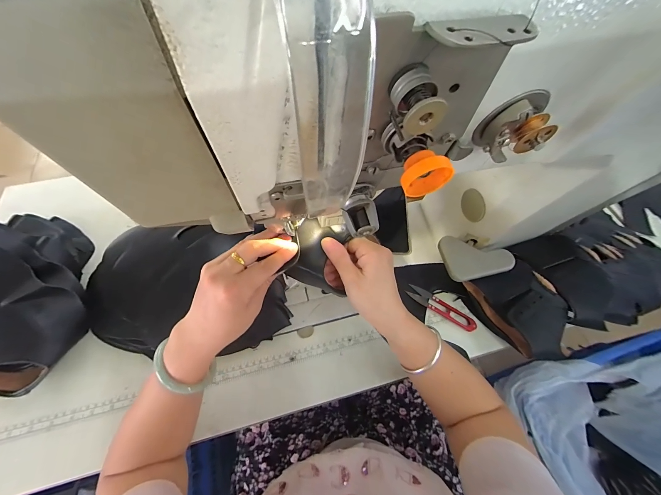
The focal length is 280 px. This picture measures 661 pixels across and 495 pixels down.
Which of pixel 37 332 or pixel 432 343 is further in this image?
pixel 37 332

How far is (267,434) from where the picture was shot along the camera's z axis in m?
0.500

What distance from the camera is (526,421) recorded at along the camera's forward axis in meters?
0.480

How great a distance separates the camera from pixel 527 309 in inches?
15.89

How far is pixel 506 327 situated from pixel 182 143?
47.3 centimetres

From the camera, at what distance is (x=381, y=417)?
543 mm

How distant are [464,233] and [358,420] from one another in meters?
0.425

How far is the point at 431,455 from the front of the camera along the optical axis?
48.6cm

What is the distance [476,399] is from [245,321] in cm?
27.3

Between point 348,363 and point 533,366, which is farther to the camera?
point 533,366

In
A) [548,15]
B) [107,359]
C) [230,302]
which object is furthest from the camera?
[107,359]

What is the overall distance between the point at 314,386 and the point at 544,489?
26.2 cm

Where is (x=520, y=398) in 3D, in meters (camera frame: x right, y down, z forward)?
(0.344, 0.272, 0.503)

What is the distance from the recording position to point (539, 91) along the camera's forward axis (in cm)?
14.2

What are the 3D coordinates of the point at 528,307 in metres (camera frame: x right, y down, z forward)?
(0.288, 0.087, 0.405)

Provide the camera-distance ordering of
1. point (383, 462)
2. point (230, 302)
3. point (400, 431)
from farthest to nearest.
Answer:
point (400, 431) → point (383, 462) → point (230, 302)

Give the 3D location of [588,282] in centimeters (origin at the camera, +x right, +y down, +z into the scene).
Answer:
(35.1, 4.8, 37.9)

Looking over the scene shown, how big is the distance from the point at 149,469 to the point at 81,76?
382 mm

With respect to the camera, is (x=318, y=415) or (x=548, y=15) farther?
(x=318, y=415)

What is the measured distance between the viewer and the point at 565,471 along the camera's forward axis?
0.431 metres

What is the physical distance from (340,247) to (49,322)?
40.2 centimetres

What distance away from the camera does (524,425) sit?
48.0 cm

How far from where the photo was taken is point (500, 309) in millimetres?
426
